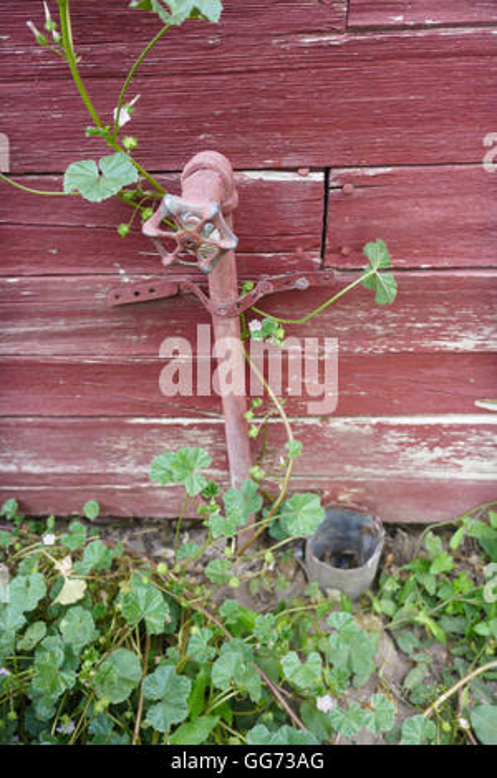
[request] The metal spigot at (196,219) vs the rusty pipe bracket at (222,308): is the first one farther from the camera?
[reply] No.
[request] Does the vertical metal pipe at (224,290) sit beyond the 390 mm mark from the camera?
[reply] Yes.
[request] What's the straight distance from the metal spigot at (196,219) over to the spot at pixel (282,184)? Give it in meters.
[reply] ~0.197 m
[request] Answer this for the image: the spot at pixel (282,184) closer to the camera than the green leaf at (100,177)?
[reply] No.
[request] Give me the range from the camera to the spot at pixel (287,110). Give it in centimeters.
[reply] That's 70.8 cm.
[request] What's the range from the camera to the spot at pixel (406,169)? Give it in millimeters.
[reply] 739 mm.
